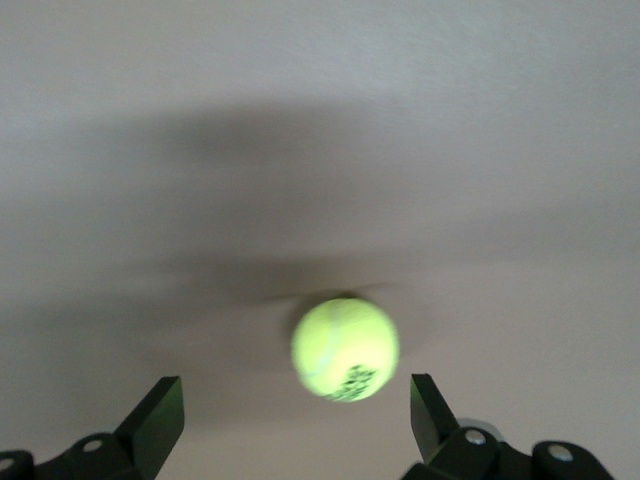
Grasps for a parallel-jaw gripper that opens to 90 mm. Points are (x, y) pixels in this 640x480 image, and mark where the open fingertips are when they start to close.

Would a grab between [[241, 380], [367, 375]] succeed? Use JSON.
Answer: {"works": false, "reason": "finger_hits_object"}

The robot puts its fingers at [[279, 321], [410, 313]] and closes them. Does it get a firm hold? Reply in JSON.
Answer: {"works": false, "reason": "slips"}

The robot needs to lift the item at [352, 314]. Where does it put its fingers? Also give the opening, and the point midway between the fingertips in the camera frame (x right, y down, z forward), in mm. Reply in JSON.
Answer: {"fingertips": [[279, 350], [409, 335]], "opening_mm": 89, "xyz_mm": [15, 70, 265]}

